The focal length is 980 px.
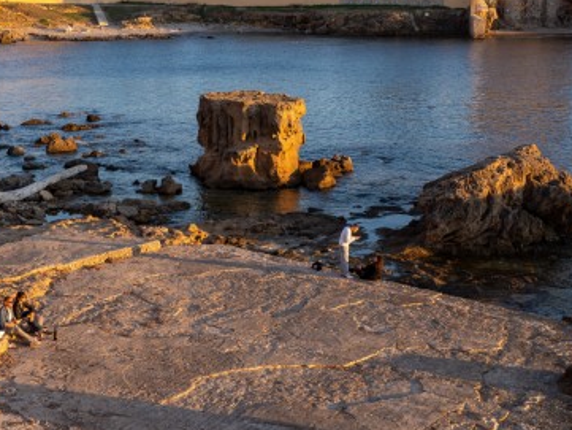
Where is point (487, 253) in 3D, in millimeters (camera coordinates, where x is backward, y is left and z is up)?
(-28493, -5749, -1086)

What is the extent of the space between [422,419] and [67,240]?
40.7 ft

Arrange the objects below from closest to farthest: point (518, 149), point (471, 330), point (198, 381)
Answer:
point (198, 381)
point (471, 330)
point (518, 149)

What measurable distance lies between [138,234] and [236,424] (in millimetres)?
13552

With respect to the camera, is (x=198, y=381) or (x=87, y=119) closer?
(x=198, y=381)

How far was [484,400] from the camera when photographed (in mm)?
17333

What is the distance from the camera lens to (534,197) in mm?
30443

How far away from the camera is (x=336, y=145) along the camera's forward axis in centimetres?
4759

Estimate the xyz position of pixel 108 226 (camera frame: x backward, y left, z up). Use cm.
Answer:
(-2847, 520, -33)

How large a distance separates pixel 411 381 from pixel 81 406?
5865 millimetres

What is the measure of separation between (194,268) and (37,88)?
48.7 meters

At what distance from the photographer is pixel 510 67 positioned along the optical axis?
80432 millimetres

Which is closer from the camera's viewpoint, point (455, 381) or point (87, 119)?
point (455, 381)

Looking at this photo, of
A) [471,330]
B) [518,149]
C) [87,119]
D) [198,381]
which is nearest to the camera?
[198,381]

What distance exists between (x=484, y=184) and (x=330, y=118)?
27.3 meters

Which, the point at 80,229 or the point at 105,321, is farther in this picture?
the point at 80,229

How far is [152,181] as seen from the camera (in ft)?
123

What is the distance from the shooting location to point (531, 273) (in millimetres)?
27176

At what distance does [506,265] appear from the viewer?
2780 centimetres

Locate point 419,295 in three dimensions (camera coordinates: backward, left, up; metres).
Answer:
(-22.76, -3.05, -1.85)

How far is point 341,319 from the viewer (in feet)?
67.6

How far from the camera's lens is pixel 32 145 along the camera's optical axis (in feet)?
152

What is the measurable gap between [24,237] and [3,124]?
27378 mm
